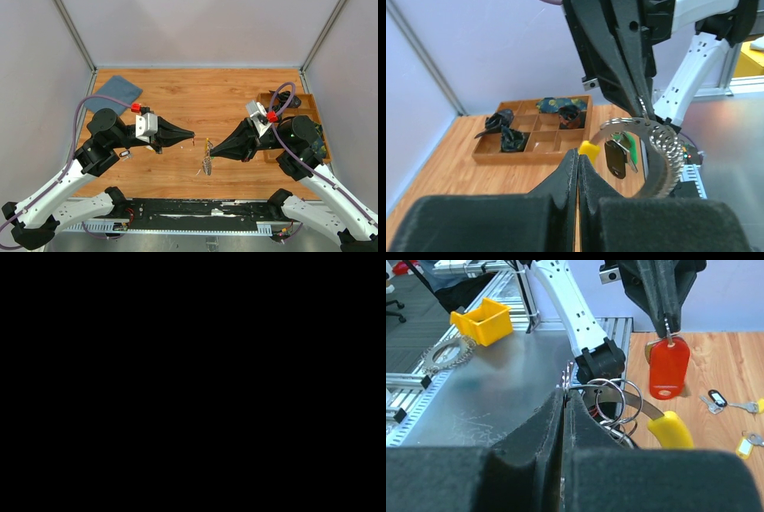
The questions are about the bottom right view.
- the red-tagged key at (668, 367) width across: 22 mm
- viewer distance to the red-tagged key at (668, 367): 172 mm
